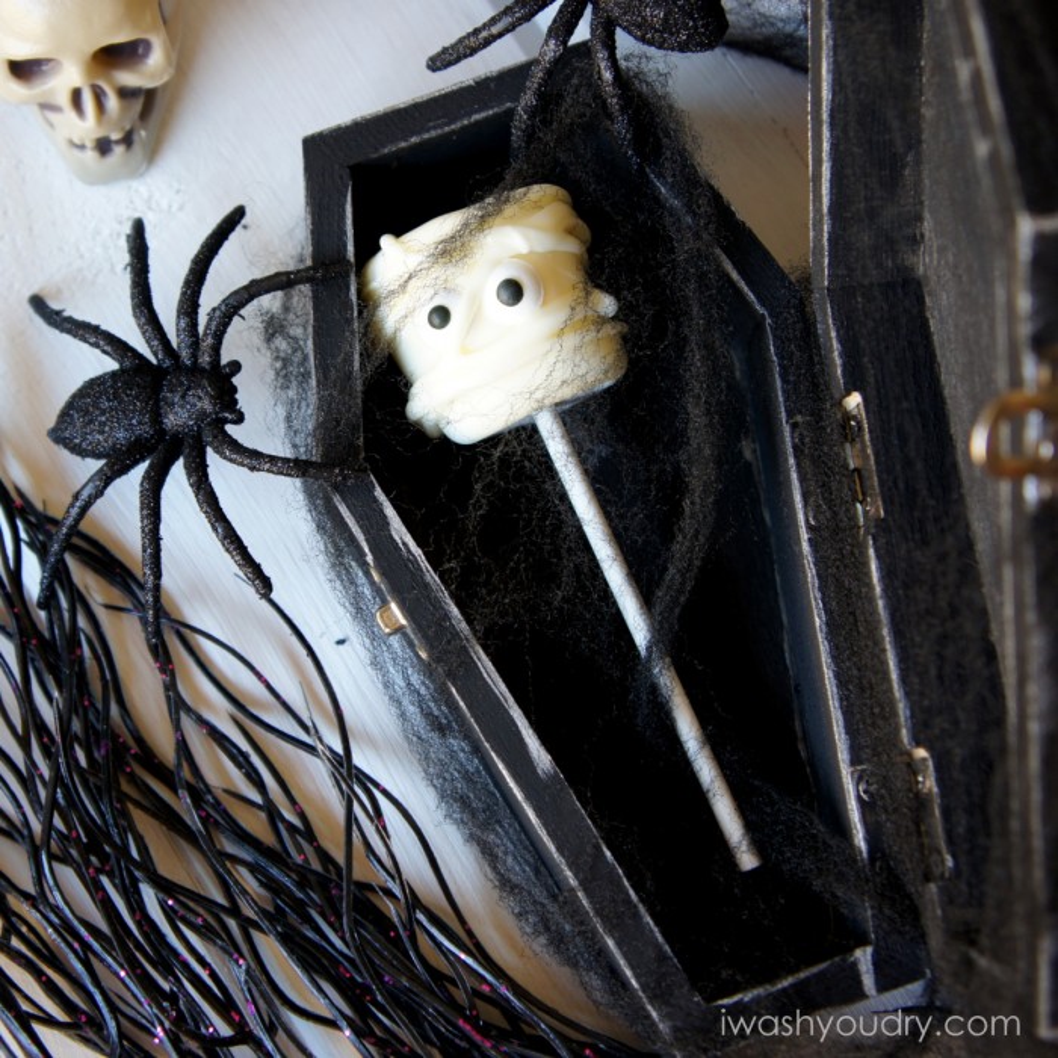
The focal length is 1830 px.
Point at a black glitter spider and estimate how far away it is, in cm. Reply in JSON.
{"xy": [168, 408], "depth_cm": 36.0}
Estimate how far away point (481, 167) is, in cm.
38.0
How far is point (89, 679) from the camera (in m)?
0.39
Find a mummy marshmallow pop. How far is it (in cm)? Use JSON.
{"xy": [525, 366], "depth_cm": 34.3}
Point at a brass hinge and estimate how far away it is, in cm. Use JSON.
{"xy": [860, 461], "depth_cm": 33.5}
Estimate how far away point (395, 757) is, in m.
0.39
